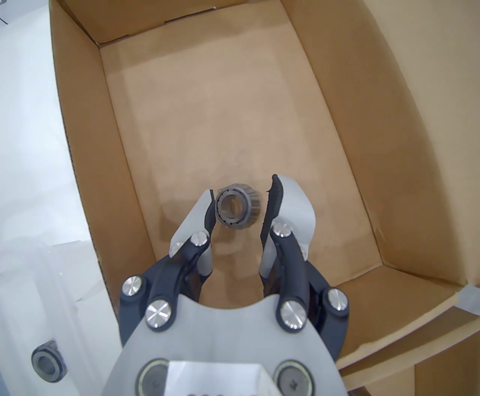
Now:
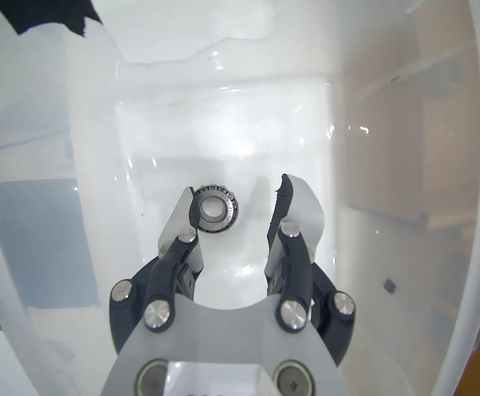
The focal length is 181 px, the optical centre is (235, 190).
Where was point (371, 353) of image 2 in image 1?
out of view
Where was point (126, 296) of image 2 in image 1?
on the gripper
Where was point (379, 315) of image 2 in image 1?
out of view
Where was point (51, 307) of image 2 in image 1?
out of view
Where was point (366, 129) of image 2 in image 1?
hidden
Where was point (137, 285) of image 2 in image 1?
on the gripper
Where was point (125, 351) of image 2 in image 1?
on the gripper
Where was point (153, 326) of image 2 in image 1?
on the gripper
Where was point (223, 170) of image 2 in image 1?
[71, 327]
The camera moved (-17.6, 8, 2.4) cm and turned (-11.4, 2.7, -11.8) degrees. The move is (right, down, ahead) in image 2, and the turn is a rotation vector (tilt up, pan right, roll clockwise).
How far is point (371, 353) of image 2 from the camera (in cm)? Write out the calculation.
In image 1: out of view, so can't triangulate
Estimated depth ≈ 12.9 cm
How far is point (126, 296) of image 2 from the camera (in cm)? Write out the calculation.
In image 1: it moves with the camera, so can't triangulate
Estimated depth ≈ 6.5 cm
